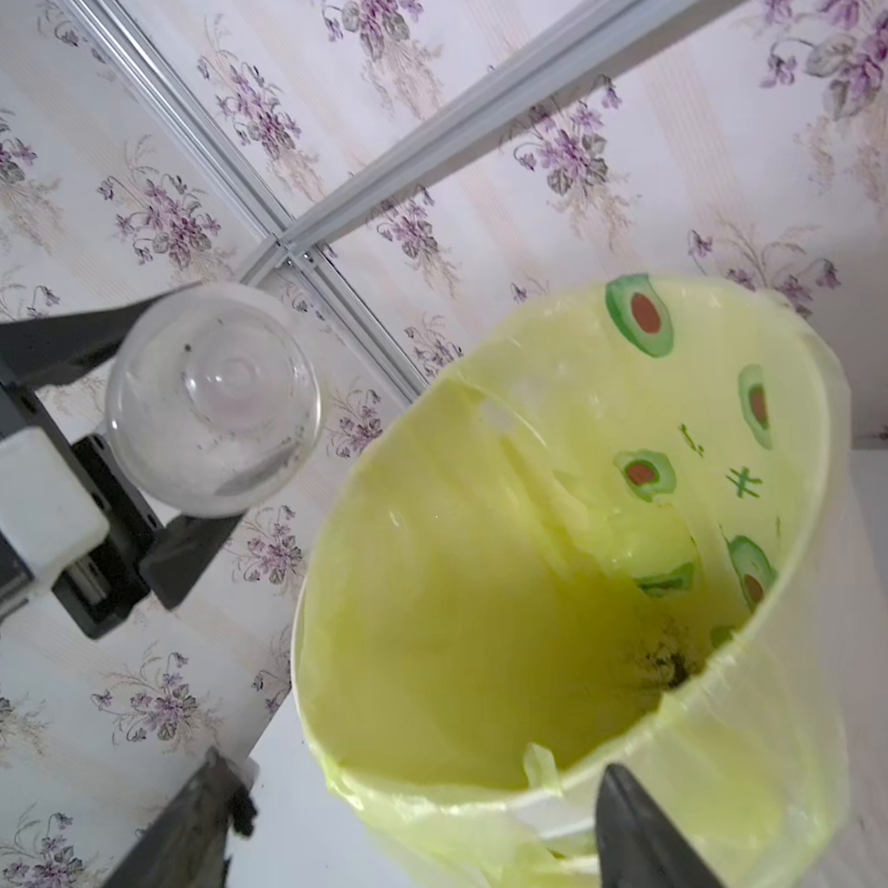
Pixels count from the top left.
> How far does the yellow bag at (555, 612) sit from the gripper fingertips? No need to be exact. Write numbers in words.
thirty-six centimetres
